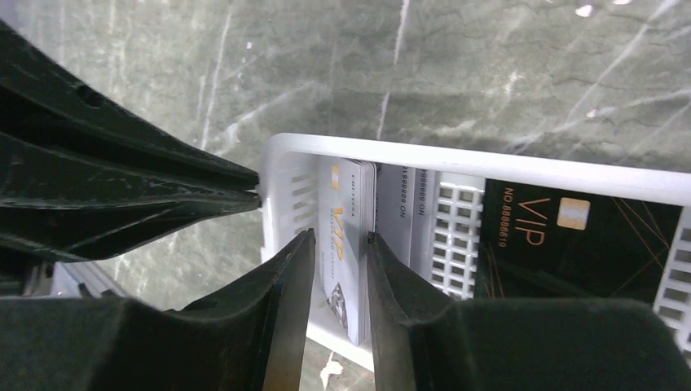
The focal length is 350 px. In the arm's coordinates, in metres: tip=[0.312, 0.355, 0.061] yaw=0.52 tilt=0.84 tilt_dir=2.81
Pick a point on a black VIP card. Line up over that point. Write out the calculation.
Black VIP card: at (574, 244)
Going straight down, the gripper lands at: (349, 232)
Gap right in the image: about 0.082 m
Gap up in the image: about 0.007 m (measured parallel to the ground, though from here the point appears below the landing spot)
Image right, in the arm's axes = (cos(yaw), sin(yaw)) = (cos(0.52), sin(0.52)) = (0.868, 0.497)
Image up, in the arm's axes = (-sin(yaw), cos(yaw)) = (-0.497, 0.868)
Move = gap right * image right + gap up * image up = 0.082 * (0.868, 0.497) + 0.007 * (-0.497, 0.868) = (0.068, 0.047) m
Target = tip + move = (0.312, 0.355) + (0.068, 0.047) = (0.380, 0.402) m
Length of the move = sqrt(0.068^2 + 0.047^2) = 0.083 m
Already lined up (within 0.02 m)? 0.083 >= 0.02, so no
